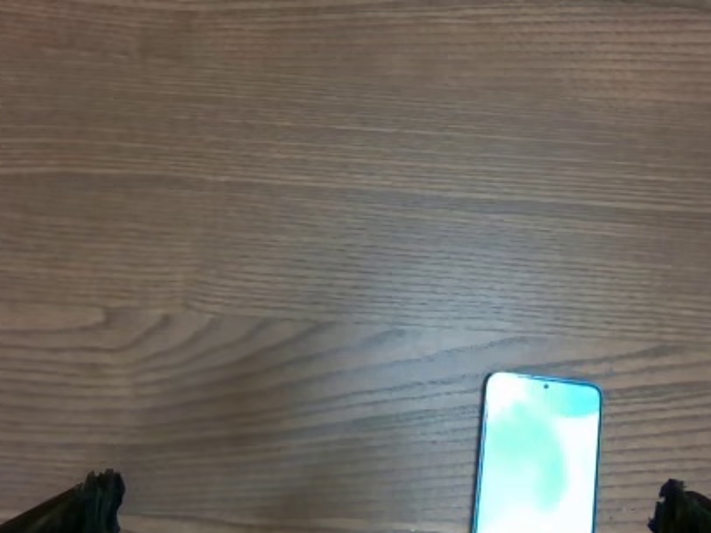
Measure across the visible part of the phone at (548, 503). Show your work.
Physical span ≈ 7.5 cm
Edge pixels: (475, 498), (595, 507)
Span in the image = sqrt((595 - 475)^2 + (507 - 498)^2) = 120 px
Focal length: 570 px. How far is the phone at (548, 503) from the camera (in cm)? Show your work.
Depth = focal length * physical span / span in the image = 570 * 7.5 / 120 = 35.6 cm
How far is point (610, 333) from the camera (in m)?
0.374
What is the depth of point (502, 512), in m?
0.343
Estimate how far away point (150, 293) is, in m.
0.353
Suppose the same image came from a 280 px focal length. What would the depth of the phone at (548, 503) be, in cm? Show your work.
Depth = focal length * physical span / span in the image = 280 * 7.5 / 120 = 17.5 cm
